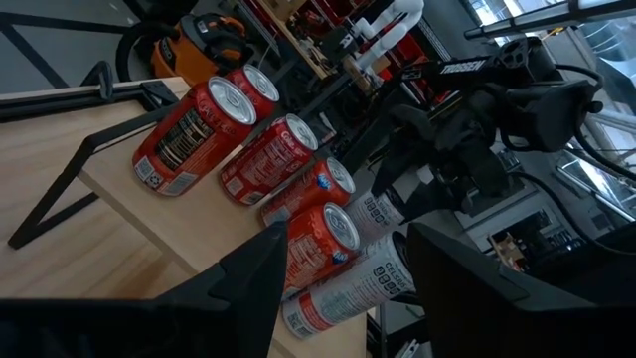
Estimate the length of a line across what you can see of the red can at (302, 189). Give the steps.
Actual span ≈ 10.6 cm
Endpoints: (272, 198), (351, 177)
Apparent span = √((351 - 272)² + (198 - 177)²) = 82 px
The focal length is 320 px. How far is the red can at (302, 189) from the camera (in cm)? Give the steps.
Depth = focal length × actual span / apparent span = 320 × 10.6 / 82 = 41.4 cm
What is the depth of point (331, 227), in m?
0.305
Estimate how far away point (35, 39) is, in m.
1.556
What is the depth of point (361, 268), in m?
0.315
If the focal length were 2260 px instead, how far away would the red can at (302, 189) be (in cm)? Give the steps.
Depth = focal length × actual span / apparent span = 2260 × 10.6 / 82 = 292.1 cm
